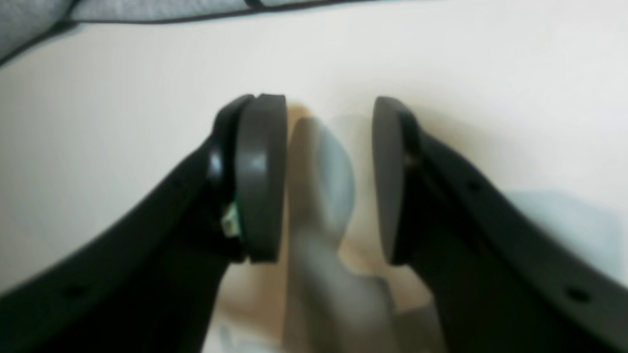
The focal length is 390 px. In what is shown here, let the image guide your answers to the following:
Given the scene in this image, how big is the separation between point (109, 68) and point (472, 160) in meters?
0.171

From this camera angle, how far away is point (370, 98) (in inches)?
4.88

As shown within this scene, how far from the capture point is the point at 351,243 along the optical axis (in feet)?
0.450

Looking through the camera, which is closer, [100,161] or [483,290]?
[483,290]

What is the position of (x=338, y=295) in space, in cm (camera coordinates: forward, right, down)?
(14.3, 0.9, 4.3)

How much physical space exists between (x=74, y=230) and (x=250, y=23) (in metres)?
0.163

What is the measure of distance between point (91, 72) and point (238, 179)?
0.505 ft

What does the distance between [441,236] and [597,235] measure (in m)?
0.051

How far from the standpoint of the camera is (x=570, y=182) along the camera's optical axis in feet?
0.328

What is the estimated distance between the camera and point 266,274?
0.521 feet

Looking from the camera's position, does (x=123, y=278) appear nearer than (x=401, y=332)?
Yes

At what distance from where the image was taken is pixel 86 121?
0.671 feet

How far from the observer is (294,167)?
0.143 meters

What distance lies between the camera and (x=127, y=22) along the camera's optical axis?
0.583 ft

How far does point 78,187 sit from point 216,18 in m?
0.130

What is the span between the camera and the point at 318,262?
0.145 m

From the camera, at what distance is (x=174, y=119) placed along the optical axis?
171 mm

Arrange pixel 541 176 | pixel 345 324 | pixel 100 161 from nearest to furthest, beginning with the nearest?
pixel 541 176, pixel 345 324, pixel 100 161

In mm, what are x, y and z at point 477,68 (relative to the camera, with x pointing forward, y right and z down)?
(106, 46, -30)

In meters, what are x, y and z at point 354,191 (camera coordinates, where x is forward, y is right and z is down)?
(0.133, 0.014, 0.005)

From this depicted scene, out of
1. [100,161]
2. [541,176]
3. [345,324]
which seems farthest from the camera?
[100,161]

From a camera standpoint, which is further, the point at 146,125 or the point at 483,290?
the point at 146,125

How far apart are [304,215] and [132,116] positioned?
10.1cm
